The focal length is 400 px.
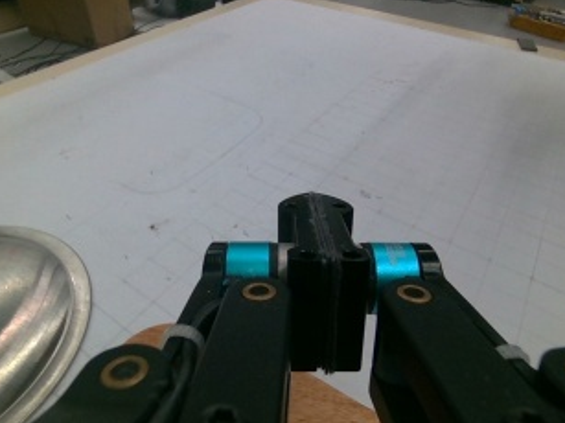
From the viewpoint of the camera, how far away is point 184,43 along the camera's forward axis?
1.623 feet

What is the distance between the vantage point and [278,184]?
0.286m

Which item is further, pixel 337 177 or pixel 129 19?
pixel 129 19

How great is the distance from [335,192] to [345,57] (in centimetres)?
26.3

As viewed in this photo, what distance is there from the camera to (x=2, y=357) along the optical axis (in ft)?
0.564

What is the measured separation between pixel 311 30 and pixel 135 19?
205.5cm

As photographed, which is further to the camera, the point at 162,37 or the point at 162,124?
the point at 162,37

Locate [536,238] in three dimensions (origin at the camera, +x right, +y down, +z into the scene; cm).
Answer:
(16.1, 1.7, 25.6)

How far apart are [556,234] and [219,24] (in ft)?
1.592

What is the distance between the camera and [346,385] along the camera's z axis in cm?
17.8

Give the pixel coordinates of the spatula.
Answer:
(151, 337)

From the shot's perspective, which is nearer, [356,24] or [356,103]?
[356,103]

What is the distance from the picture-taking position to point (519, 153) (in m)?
0.333

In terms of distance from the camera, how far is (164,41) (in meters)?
0.500

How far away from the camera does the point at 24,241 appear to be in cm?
22.9

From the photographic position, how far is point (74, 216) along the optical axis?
252 mm

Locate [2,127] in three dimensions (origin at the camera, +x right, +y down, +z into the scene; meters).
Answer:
(-0.238, -0.071, 0.329)

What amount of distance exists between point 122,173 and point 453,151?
0.860 feet
